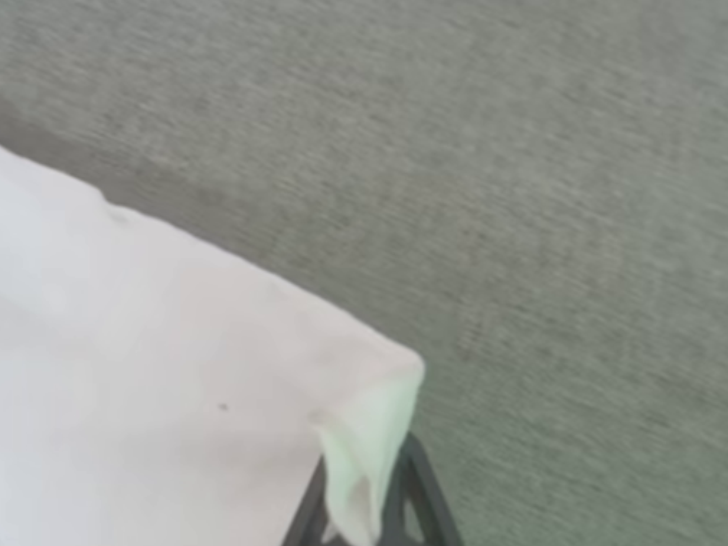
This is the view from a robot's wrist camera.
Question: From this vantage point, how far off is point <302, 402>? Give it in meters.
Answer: about 0.110 m

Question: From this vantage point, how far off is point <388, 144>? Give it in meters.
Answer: about 0.141 m

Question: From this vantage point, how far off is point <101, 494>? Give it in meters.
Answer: about 0.109 m

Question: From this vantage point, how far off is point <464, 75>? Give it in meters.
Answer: about 0.146 m

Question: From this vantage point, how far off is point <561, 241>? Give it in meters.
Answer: about 0.137 m

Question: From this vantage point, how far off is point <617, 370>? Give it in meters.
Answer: about 0.130 m

